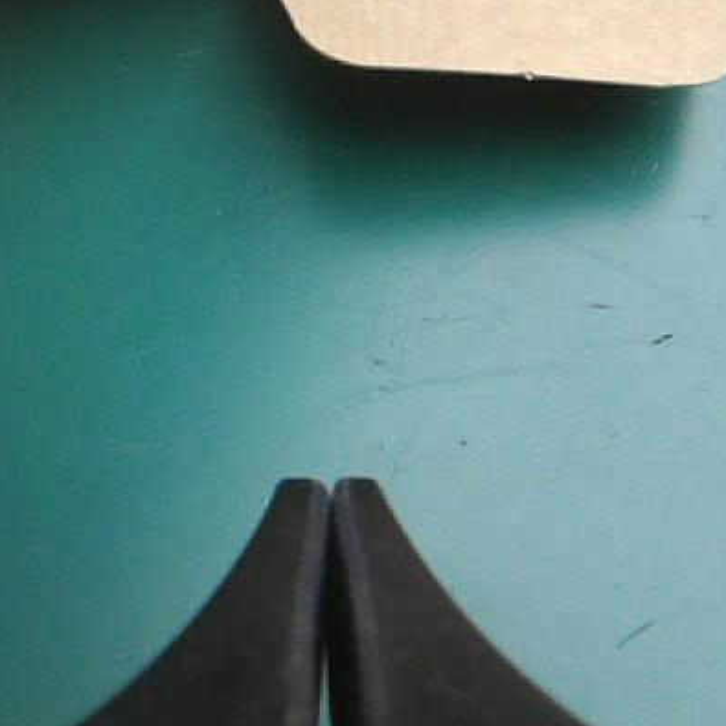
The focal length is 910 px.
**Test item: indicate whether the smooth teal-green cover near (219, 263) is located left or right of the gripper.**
Left.

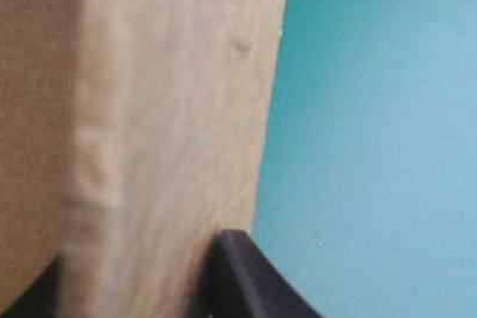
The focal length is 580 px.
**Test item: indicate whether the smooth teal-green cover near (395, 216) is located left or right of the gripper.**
Right.

